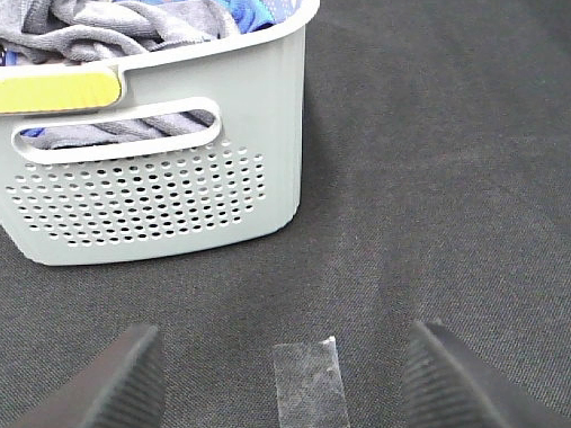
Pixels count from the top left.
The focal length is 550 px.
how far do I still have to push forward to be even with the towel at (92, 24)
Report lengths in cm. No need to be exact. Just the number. 38
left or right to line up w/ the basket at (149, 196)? left
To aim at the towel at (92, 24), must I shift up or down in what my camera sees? up
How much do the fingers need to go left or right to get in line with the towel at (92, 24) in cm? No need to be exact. 15 left
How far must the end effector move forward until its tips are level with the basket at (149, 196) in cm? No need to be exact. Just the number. 26
